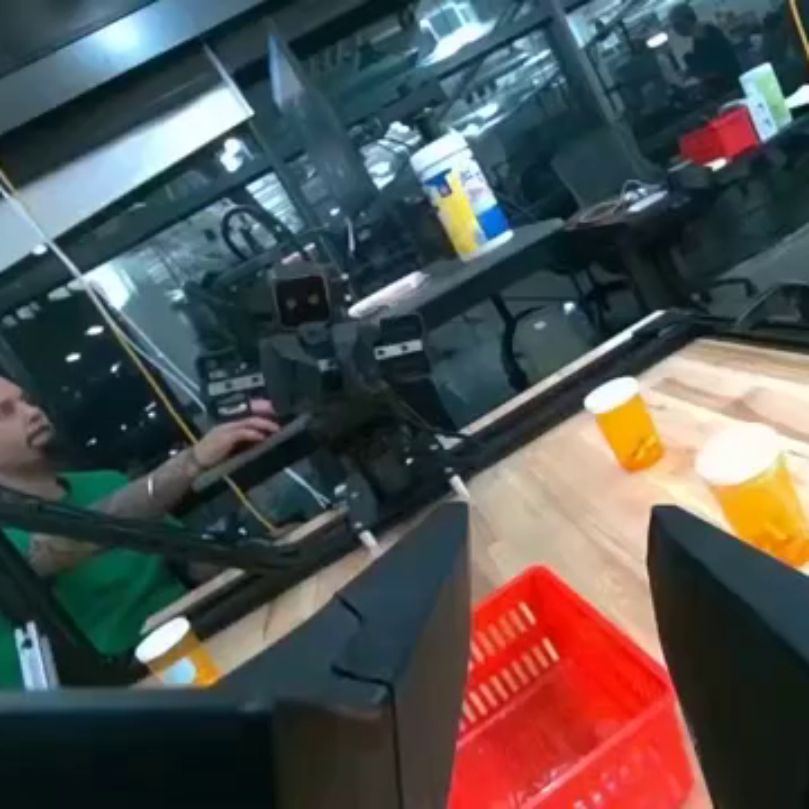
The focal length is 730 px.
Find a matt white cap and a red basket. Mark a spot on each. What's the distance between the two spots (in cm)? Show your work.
Matt white cap: at (165, 637), depth ≈ 60.4 cm
Red basket: at (724, 138), depth ≈ 241.6 cm
Offset in the image plane ≈ 148.7 cm
Depth offset = 241.6 - 60.4 = 181.2 cm
Straight-line distance = √(offset in the image plane² + depth offset²) = √(148.7² + 181.2²) = 234.4 cm
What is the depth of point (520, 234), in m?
1.343
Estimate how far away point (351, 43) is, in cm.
324.1
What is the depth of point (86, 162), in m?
2.979
